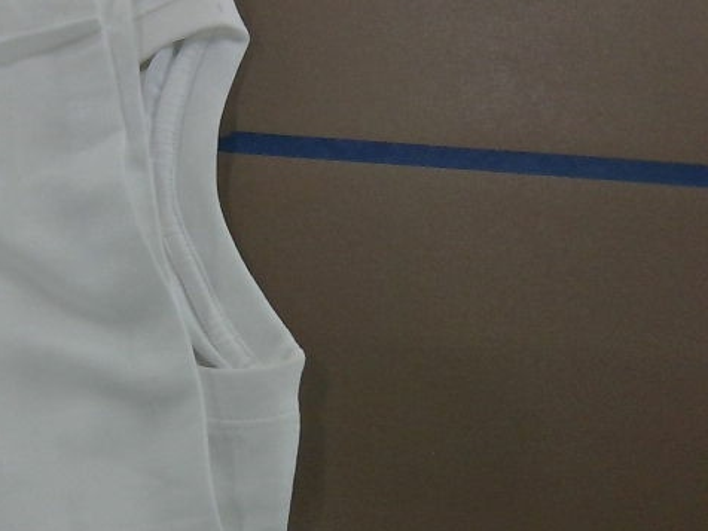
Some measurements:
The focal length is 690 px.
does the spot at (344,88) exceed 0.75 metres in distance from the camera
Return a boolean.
False

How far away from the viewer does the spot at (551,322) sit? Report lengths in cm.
28.4 centimetres.

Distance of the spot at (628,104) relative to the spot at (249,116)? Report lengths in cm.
16.5 centimetres.

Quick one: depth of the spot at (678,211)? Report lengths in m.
0.296 metres.

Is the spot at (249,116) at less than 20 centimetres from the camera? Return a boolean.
False

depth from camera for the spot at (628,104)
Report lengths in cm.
30.7 centimetres.

